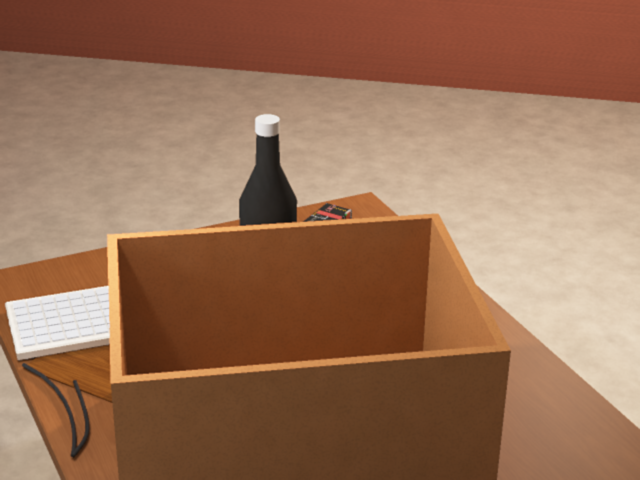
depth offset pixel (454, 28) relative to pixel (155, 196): 2.1 feet.
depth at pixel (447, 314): 4.7 feet.
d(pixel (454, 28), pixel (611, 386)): 5.6 feet.
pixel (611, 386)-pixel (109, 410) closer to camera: Pixel (109, 410).
